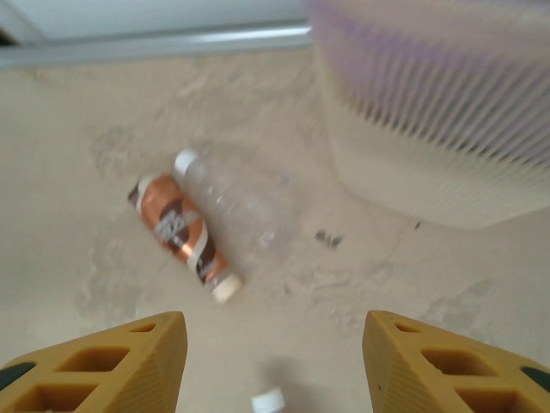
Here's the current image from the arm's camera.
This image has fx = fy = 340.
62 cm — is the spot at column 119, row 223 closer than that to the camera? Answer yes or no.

yes

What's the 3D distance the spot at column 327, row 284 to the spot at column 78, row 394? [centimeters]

33.4 cm

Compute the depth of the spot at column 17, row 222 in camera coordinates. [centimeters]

46.9 cm

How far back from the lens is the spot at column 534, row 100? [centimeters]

12.4 cm

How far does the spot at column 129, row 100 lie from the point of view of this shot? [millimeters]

496 mm

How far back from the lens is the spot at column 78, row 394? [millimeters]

59 mm

